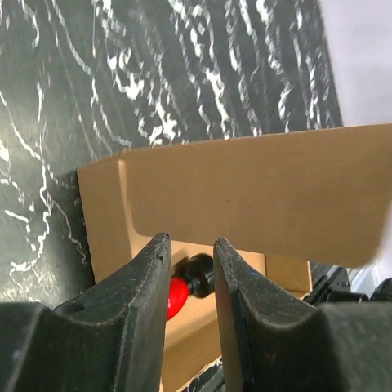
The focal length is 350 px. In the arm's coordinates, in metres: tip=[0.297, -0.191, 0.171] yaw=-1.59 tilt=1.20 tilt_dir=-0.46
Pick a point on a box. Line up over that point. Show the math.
Box: at (265, 188)
Spot straight below the gripper: (29, 241)
Gap right in the image ~ 0.045 m
Gap up in the image ~ 0.028 m
Image right, in the arm's axes = (cos(yaw), sin(yaw)) = (cos(-1.59), sin(-1.59)) = (-0.019, -1.000)
Image up, in the arm's axes = (-sin(yaw), cos(yaw)) = (1.000, -0.019)
Move = gap right * image right + gap up * image up = 0.045 * (-0.019, -1.000) + 0.028 * (1.000, -0.019) = (0.027, -0.046) m
Goal = tip + move = (0.297, -0.191) + (0.027, -0.046) = (0.324, -0.237) m
Distance to move = sqrt(0.027**2 + (-0.046)**2) = 0.053 m
Lined up before moving (within 0.02 m)? 0.053 >= 0.02, so no
